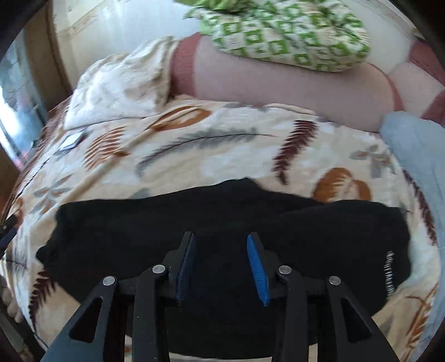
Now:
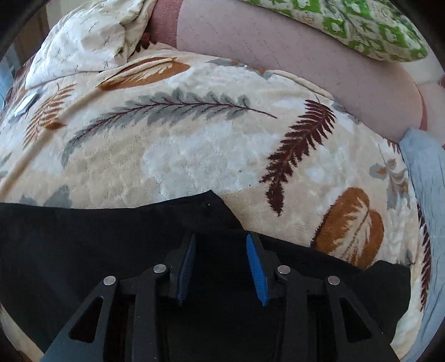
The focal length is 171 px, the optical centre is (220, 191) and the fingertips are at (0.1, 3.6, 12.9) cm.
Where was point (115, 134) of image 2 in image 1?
[177, 156]
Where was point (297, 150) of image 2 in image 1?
[291, 152]
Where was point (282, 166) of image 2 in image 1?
[283, 162]
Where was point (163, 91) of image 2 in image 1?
[201, 130]
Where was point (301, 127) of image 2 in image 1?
[293, 139]
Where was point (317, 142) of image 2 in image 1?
[304, 146]
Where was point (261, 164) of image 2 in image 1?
[271, 162]
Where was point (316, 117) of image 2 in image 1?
[303, 130]
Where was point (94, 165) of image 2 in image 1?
[168, 174]
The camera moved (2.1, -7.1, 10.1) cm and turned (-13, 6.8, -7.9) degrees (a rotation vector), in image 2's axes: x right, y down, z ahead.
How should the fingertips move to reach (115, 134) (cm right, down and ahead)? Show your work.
In image 1: (177, 156)
Lens distortion: too large to triangulate
Estimated depth ~ 15.2 cm
Right of the camera ~ -11.3 cm
Down from the camera ~ -6.2 cm
Offset = (right, down, depth) - fingertips = (-11.3, -6.2, 15.2) - (0.1, 3.6, 12.9) = (-11.4, -9.8, 2.3) cm
Would the fingertips close on that exact spot? no
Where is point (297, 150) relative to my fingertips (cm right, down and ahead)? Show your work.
In image 1: (291, 152)
Lens distortion: small
Corrected for the turn = (291, 152) rotated by (13, -6.8, 7.9) degrees = (280, 121)
Parallax in y = 121 - 150 = -29 px
Pixels from centre = 121 - 191 = -70 px
Depth = (focal length * move down - pixels from centre * move ahead) / parallax = (171 * (-7.1) - (-70) * 10.1) / (-29) = (-1214.1 - (-707)) / (-29) = -507.1 / (-29) = 17.5 cm
Right of the camera ~ 8.7 cm
Down from the camera ~ -4.7 cm
Offset = (right, down, depth) - fingertips = (8.7, -4.7, 17.5) - (0.1, 3.6, 12.9) = (8.6, -8.3, 4.6) cm
Would the fingertips close on that exact spot? no
